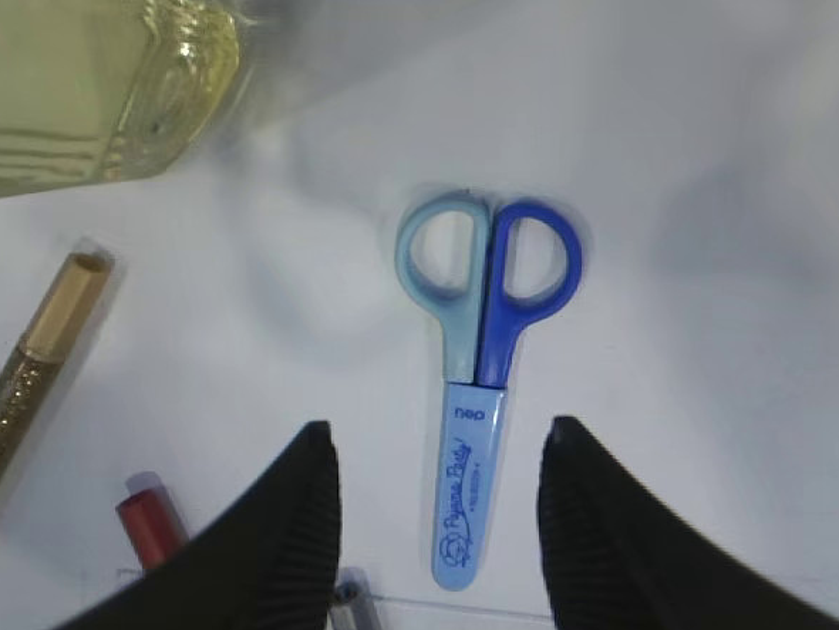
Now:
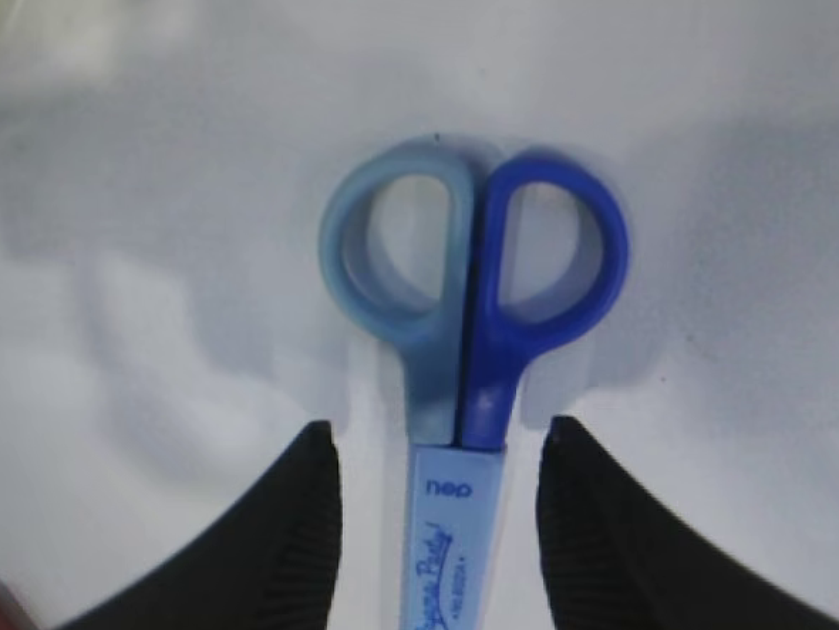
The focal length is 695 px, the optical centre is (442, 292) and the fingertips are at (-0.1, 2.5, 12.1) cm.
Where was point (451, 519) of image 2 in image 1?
[471, 436]
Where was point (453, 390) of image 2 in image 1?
[474, 347]
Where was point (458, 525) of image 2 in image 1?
[475, 440]
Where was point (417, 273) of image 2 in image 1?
[453, 273]
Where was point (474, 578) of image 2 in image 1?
[485, 480]
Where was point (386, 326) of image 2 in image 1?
[433, 304]
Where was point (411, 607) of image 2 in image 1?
[442, 502]
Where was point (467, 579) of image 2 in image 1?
[480, 481]
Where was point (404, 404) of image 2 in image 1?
[441, 360]
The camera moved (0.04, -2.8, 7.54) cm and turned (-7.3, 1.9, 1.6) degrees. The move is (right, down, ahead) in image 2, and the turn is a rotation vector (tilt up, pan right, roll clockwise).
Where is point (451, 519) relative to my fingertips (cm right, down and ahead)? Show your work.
Same point in image 1: (471, 436)
Lens distortion: small
With the camera's turn undone = (471, 436) rotated by (7.3, -1.9, -1.6) degrees = (450, 345)
Shift in y = 345 − 519 = -174 px
Pixels from centre = 345 − 292 = 53 px
Depth = (focal length × move down − pixels from centre × move ahead) ÷ shift = (695 × (-2.8) − 53 × 7.54) ÷ (-174) = (-1946 − 399.62) ÷ (-174) = -2345.62 ÷ (-174) = 13.5 cm
Right of the camera = (x − centre x) × depth ÷ focal length = (451 − 442) × 13.5 ÷ 695 = 0.2 cm
Down from the camera = (y − centre y) × depth ÷ focal length = (519 − 292) × 13.5 ÷ 695 = 4.4 cm
From the fingertips = (right, down, depth) − fingertips = (0.2, 4.4, 13.5) − (-0.1, 2.5, 12.1) = (0.3, 1.9, 1.4) cm
Between the fingers? no
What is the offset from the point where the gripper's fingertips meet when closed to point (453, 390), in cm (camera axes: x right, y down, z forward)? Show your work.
Same point in image 1: (474, 347)
Lens distortion: small
With the camera's turn undone = (474, 347) rotated by (7.3, -1.9, -1.6) degrees = (451, 258)
Shift in y = 258 − 390 = -132 px
Pixels from centre = 258 − 292 = -34 px
Depth = (focal length × move down − pixels from centre × move ahead) ÷ shift = (695 × (-2.8) − (-34) × 7.54) ÷ (-132) = (-1946 − (-256.36)) ÷ (-132) = -1689.64 ÷ (-132) = 12.8 cm
Right of the camera = (x − centre x) × depth ÷ focal length = (453 − 442) × 12.8 ÷ 695 = 0.2 cm
Down from the camera = (y − centre y) × depth ÷ focal length = (390 − 292) × 12.8 ÷ 695 = 1.8 cm
From the fingertips = (right, down, depth) − fingertips = (0.2, 1.8, 12.8) − (-0.1, 2.5, 12.1) = (0.3, -0.7, 0.7) cm
Between the fingers? maybe
